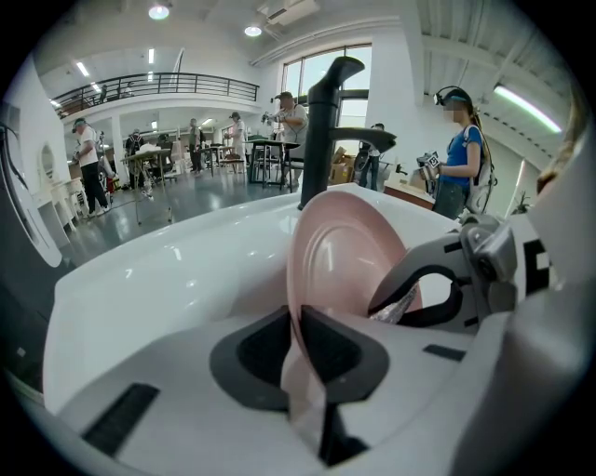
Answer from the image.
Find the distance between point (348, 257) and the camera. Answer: 15.5 centimeters.
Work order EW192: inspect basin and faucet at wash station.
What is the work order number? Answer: EW192
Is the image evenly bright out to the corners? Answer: No, the corners are black.
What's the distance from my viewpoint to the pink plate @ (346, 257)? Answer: 15.4 centimeters.
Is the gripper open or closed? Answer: Closed on a pink dish.
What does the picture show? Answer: A fisheye view from a gripper at a white basin with a black faucet, with a pink round dish between its jaws and people working in a large room behind.
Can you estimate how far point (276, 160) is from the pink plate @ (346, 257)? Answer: 282.2 centimeters.
